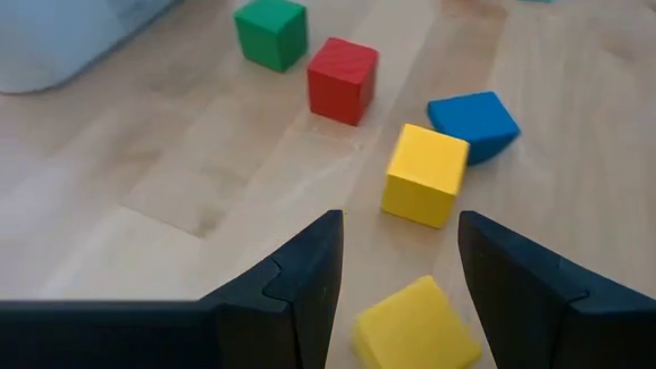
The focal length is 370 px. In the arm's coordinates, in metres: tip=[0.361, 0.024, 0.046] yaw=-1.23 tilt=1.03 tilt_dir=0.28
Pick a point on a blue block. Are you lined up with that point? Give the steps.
Blue block: pixel (470, 117)
Where the gripper would land if it went straight down: (378, 294)
Gap right in the image ≈ 0.043 m
Gap up in the image ≈ 0.080 m
Image right, in the arm's axes = (cos(yaw), sin(yaw)) = (cos(-1.23), sin(-1.23)) = (0.334, -0.942)
Image up, in the arm's axes = (-sin(yaw), cos(yaw)) = (0.942, 0.334)
Move = gap right × image right + gap up × image up = 0.043 × (0.334, -0.942) + 0.080 × (0.942, 0.334) = (0.090, -0.014) m
New position = tip + move = (0.361, 0.024) + (0.090, -0.014) = (0.451, 0.010) m
Distance to move = √(0.090² + (-0.014)²) = 0.091 m
Lined up (within 0.02 m)? 0.091 ≥ 0.02, so no
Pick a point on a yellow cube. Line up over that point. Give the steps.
Yellow cube: pixel (427, 165)
Where the gripper would land if it went straight down: (378, 294)
Gap right in the image ≈ 0.016 m
Gap up in the image ≈ 0.043 m
Image right, in the arm's axes = (cos(yaw), sin(yaw)) = (cos(-1.23), sin(-1.23)) = (0.334, -0.942)
Image up, in the arm's axes = (-sin(yaw), cos(yaw)) = (0.942, 0.334)
Move = gap right × image right + gap up × image up = 0.016 × (0.334, -0.942) + 0.043 × (0.942, 0.334) = (0.046, -0.001) m
New position = tip + move = (0.361, 0.024) + (0.046, -0.001) = (0.407, 0.023) m
Distance to move = √(0.046² + (-0.001)²) = 0.046 m
Already lined up (within 0.02 m)? 0.046 ≥ 0.02, so no
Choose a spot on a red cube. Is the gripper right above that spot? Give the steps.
Red cube: pixel (342, 67)
Where the gripper would land if it went straight down: (378, 294)
Gap right in the image ≈ -0.021 m
Gap up in the image ≈ 0.101 m
Image right, in the arm's axes = (cos(yaw), sin(yaw)) = (cos(-1.23), sin(-1.23)) = (0.334, -0.942)
Image up, in the arm's axes = (-sin(yaw), cos(yaw)) = (0.942, 0.334)
Move = gap right × image right + gap up × image up = -0.021 × (0.334, -0.942) + 0.101 × (0.942, 0.334) = (0.088, 0.054) m
New position = tip + move = (0.361, 0.024) + (0.088, 0.054) = (0.449, 0.078) m
Distance to move = √(0.088² + 0.054²) = 0.103 m
Lined up (within 0.02 m)? 0.103 ≥ 0.02, so no
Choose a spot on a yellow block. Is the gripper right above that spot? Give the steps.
Yellow block: pixel (412, 335)
Where the gripper would land if it went straight down: (378, 294)
Gap right in the image ≈ 0.006 m
Gap up in the image ≈ -0.023 m
Image right, in the arm's axes = (cos(yaw), sin(yaw)) = (cos(-1.23), sin(-1.23)) = (0.334, -0.942)
Image up, in the arm's axes = (-sin(yaw), cos(yaw)) = (0.942, 0.334)
Move = gap right × image right + gap up × image up = 0.006 × (0.334, -0.942) + (-0.023) × (0.942, 0.334) = (-0.020, -0.013) m
New position = tip + move = (0.361, 0.024) + (-0.020, -0.013) = (0.341, 0.011) m
Distance to move = √((-0.020)² + (-0.013)²) = 0.024 m
Lined up (within 0.02 m)? 0.024 ≥ 0.02, so no
